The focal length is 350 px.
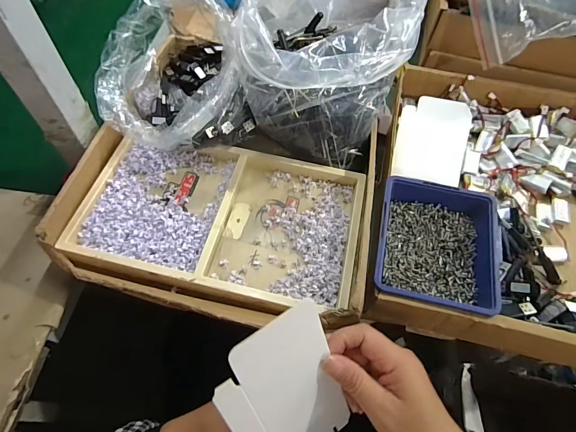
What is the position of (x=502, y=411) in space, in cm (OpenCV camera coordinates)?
(55.2, 50.8, 89.9)

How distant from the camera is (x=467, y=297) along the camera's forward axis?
363 mm

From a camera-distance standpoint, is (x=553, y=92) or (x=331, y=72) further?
(x=553, y=92)

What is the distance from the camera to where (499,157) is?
1.617ft

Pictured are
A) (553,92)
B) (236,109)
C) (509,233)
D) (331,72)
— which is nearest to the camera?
(331,72)

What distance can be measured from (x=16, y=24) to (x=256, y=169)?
0.276m

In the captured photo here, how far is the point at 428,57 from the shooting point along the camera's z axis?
568 mm

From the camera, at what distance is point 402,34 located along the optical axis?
379 mm

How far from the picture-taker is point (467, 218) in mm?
413

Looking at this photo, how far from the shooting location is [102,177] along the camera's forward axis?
1.400ft

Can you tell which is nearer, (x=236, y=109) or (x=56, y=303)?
(x=56, y=303)

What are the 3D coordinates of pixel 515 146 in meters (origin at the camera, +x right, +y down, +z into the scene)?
(0.314, -0.095, 0.496)

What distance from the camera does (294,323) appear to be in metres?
0.235

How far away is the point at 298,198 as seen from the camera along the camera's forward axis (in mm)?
454

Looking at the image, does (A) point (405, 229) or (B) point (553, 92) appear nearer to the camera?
(A) point (405, 229)

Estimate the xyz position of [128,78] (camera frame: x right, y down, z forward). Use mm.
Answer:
(-208, -178, 453)

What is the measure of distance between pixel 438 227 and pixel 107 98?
423mm

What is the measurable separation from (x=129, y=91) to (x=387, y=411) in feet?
1.520

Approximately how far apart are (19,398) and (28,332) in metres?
0.063

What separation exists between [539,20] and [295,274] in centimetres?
44.6

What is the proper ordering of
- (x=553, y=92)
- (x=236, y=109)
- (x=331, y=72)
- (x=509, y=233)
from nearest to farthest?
1. (x=331, y=72)
2. (x=509, y=233)
3. (x=236, y=109)
4. (x=553, y=92)

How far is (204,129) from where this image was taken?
0.443 meters

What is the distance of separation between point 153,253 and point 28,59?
220 millimetres
